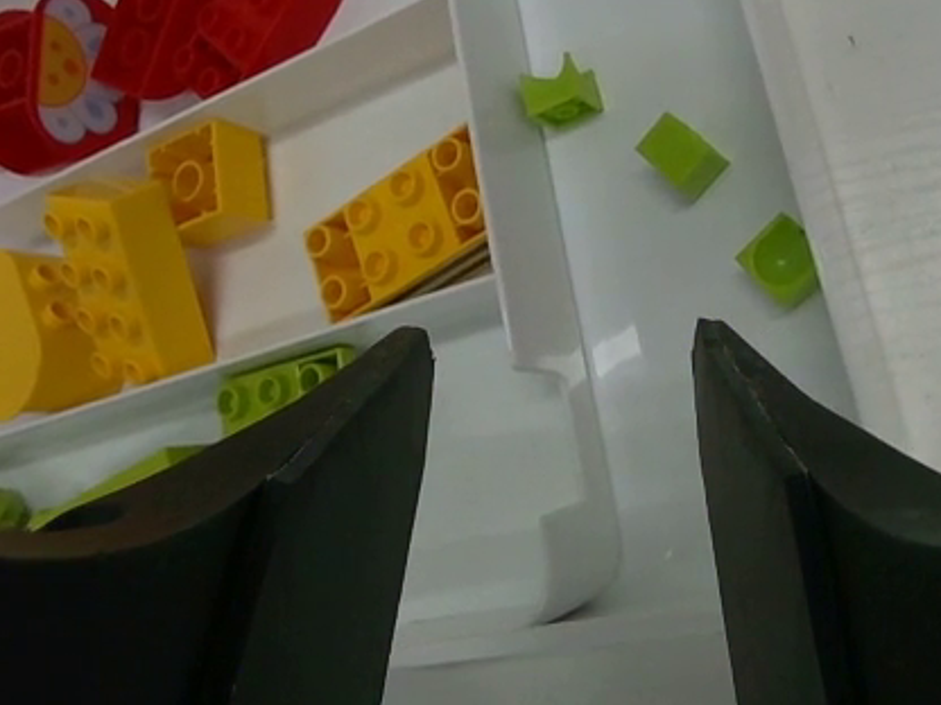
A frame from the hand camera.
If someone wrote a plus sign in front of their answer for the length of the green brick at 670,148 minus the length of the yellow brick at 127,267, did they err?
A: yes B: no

A

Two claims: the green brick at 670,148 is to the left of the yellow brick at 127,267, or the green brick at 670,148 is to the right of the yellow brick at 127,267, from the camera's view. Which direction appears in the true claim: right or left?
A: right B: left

A

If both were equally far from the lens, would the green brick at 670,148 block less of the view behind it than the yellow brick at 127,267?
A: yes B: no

A

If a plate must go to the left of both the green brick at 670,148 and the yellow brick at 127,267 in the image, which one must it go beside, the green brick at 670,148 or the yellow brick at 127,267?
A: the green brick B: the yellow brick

B

